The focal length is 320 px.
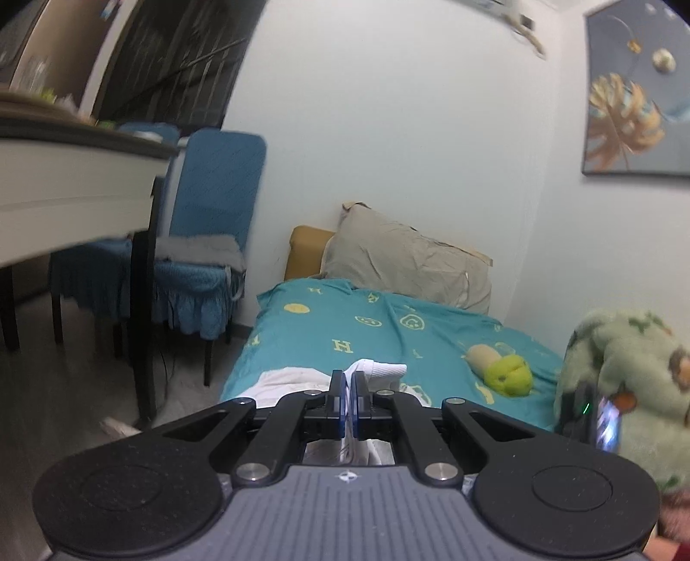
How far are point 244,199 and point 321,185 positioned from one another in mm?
330

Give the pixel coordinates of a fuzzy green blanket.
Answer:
[625,379]

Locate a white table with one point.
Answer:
(73, 194)

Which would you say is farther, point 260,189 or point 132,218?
point 260,189

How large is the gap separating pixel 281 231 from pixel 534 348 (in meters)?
1.121

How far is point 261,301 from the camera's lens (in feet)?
3.545

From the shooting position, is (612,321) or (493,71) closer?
(612,321)

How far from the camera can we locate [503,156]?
1311 mm

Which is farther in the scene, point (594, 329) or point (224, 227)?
point (224, 227)

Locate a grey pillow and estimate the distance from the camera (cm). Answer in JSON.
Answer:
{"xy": [405, 263], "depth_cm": 118.7}

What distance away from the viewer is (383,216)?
1.275 m

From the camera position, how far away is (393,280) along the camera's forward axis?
1.176 m

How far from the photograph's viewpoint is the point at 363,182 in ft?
4.306

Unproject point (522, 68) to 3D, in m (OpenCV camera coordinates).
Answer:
(0.904, -1.192, 1.173)

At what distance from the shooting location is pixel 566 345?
1073 mm

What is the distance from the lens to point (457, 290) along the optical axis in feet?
3.907

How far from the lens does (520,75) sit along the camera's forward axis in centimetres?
118.7

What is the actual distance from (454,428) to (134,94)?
1971mm

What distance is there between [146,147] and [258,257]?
2.895ft

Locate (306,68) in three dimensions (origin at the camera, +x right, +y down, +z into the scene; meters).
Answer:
(-0.191, -1.012, 1.156)
